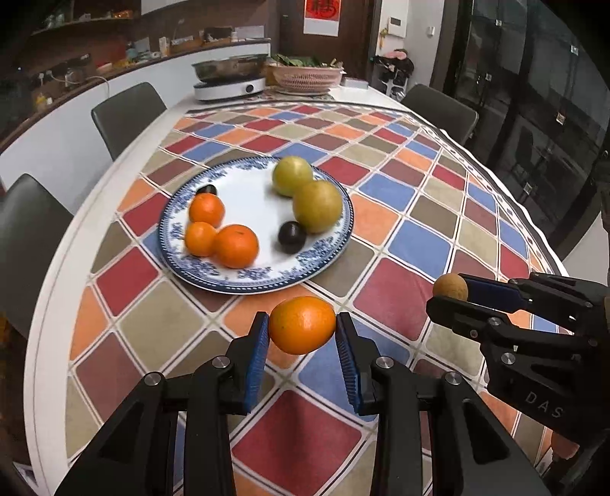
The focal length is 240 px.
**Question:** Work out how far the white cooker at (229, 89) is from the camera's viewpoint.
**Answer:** 0.55 metres or so.

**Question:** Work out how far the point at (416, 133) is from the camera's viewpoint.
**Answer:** 0.49 metres or so.

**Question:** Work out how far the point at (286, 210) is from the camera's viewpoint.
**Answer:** 0.26 metres or so.

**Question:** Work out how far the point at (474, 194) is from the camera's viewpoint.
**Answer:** 0.34 metres or so.

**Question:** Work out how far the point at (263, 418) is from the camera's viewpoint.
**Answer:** 0.14 metres or so.

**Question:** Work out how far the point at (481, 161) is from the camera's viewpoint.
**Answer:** 1.17 metres or so.

